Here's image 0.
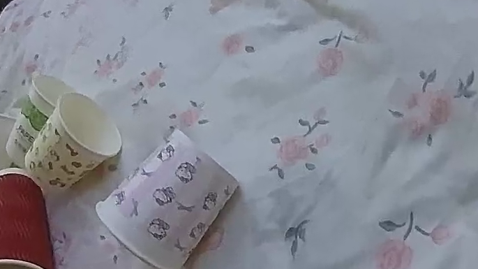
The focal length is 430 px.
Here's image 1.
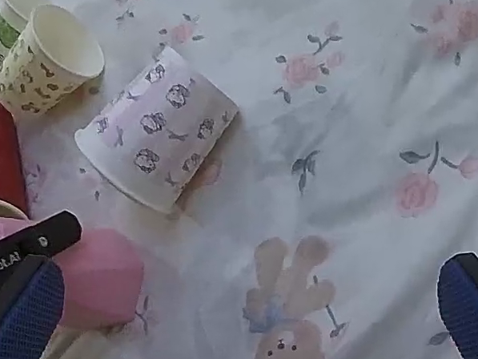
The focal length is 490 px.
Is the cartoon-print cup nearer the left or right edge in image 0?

left

